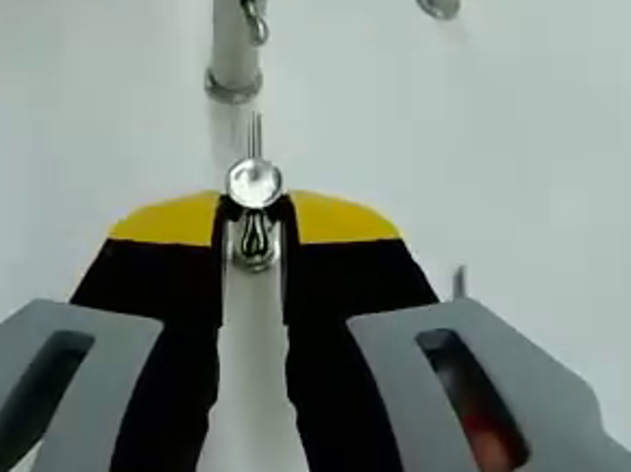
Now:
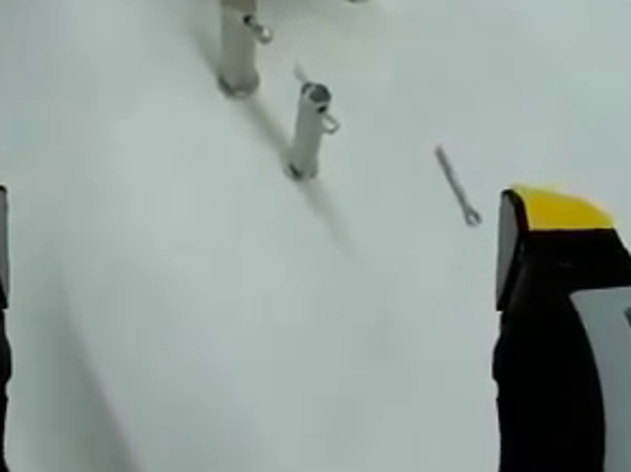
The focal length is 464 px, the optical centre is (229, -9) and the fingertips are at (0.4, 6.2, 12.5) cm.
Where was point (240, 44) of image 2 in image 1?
[233, 33]
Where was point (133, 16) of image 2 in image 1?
out of view
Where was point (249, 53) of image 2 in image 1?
[244, 47]
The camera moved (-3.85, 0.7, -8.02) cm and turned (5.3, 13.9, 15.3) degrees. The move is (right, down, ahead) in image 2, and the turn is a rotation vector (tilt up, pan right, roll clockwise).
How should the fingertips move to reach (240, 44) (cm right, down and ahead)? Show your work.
Same point in image 1: (233, 33)
Lens distortion: small
Without the rotation = (233, 33) rotated by (-5.3, -13.9, -15.3) degrees = (136, 91)
Disparity in x = 136 - 240 = -104 px
Pixels from centre = 136 - 229 = -93 px
Depth = (focal length · move right - pixels from centre · move ahead) / disparity = (464 · (-3.85) - (-93) · (-8.02)) / (-104) = (-1786.4 - 745.86) / (-104) = -2532.26 / (-104) = 24.3 cm
Right of the camera = (x - centre x) · depth / focal length = (240 - 229) · 24.3 / 464 = 0.6 cm
Down from the camera = (y - centre y) · depth / focal length = (44 - (-9)) · 24.3 / 464 = 2.8 cm
From the fingertips = (right, down, depth) - fingertips = (0.6, 2.8, 24.3) - (0.4, 6.2, 12.5) = (0.2, -3.4, 11.8) cm
Between the fingers? no
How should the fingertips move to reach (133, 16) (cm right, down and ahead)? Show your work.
Same point in image 1: out of view, so can't triangulate
Estimated depth ≈ 33.0 cm
Right of the camera = (x - centre x) · depth / focal length = (133 - 229) · 33.0 / 464 = -6.8 cm
Down from the camera = (y - centre y) · depth / focal length = (16 - (-9)) · 33.0 / 464 = 1.8 cm
From the fingertips = (right, down, depth) - fingertips = (-6.8, 1.8, 33.0) - (0.4, 6.2, 12.5) = (-7.2, -4.4, 20.5) cm
Between the fingers? no
